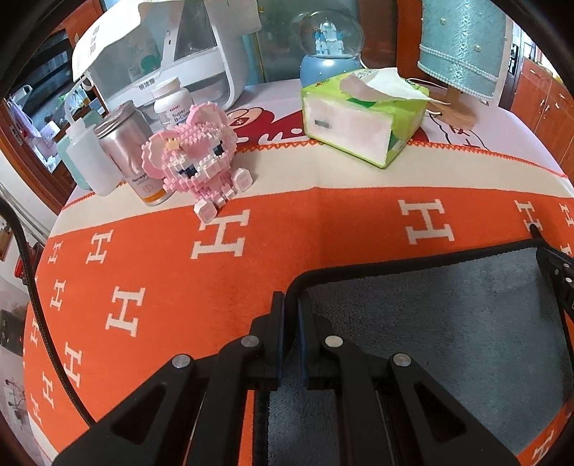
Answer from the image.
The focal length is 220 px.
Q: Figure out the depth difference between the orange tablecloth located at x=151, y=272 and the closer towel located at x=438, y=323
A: It's 5.9 centimeters farther away.
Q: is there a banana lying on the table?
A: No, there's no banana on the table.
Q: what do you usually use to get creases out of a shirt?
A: an iron
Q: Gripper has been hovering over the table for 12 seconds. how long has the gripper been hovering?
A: It's been hovering for 12 seconds.
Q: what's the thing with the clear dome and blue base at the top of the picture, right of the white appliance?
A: a snow globe
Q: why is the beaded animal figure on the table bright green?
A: It isn't green, the beaded figure is mostly pink.
